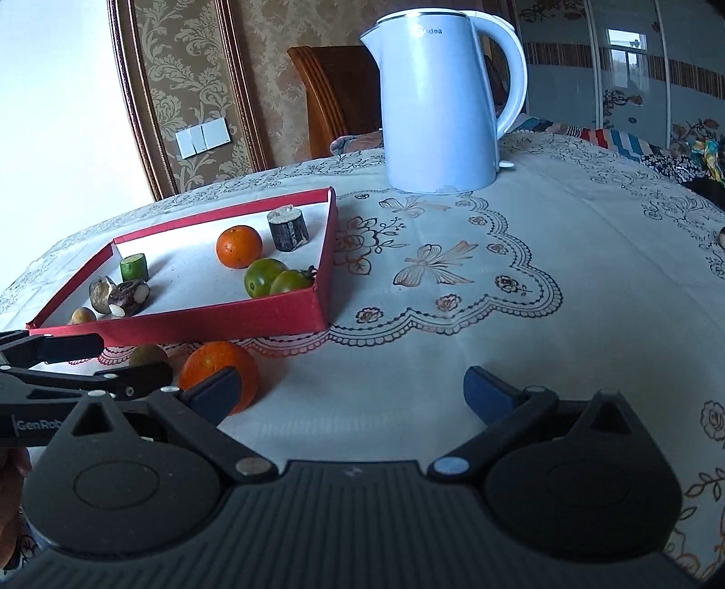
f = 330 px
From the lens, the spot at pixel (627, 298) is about 18 centimeters away.
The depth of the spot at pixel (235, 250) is 28 centimeters.
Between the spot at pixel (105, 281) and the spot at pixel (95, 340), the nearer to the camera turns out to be the spot at pixel (95, 340).
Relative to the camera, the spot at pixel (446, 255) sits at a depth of 26 centimeters.
